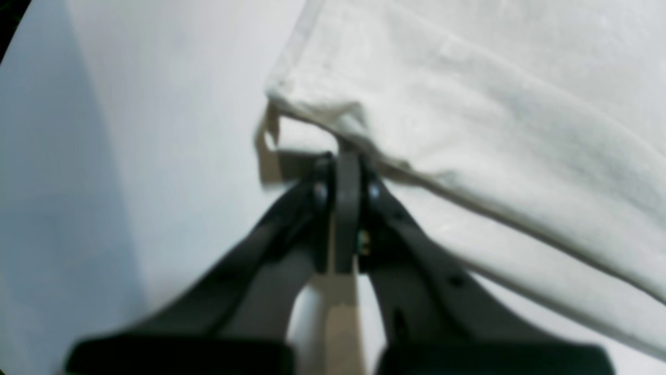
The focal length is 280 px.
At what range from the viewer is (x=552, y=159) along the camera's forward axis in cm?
12.4

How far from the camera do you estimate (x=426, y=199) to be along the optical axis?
0.122 metres

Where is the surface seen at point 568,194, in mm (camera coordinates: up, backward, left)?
(-2, -123, -102)

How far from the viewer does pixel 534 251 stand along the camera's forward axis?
12.4 cm

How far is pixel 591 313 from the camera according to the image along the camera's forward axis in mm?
123

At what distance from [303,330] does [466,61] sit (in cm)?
13.5

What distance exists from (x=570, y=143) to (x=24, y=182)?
23.5 cm

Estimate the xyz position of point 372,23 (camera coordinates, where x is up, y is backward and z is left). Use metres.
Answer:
(0.072, -0.122, -0.015)

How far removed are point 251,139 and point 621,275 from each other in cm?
17.2

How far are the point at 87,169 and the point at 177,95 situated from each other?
4.9 cm

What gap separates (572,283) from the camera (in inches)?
4.84

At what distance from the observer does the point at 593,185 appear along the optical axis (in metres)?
0.123

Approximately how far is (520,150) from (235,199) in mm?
125

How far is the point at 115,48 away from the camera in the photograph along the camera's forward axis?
0.117 meters

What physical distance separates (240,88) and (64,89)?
0.245ft

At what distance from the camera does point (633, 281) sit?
12.2 centimetres

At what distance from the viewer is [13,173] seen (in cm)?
11.7

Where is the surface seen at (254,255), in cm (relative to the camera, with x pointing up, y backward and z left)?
(-1.6, -7.0, 2.1)
